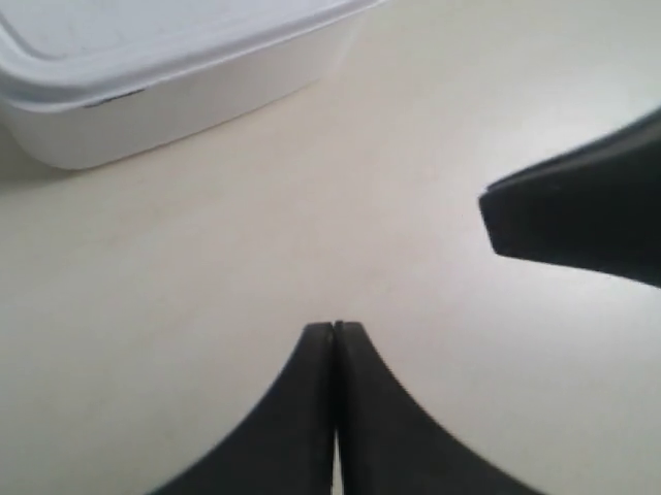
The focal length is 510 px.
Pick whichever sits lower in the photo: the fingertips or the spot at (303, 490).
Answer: The spot at (303, 490).
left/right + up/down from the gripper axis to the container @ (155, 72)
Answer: Left: 66 mm, up: 58 mm.
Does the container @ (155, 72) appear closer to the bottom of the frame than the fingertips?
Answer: No.
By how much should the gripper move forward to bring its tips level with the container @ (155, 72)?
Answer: 98 mm.
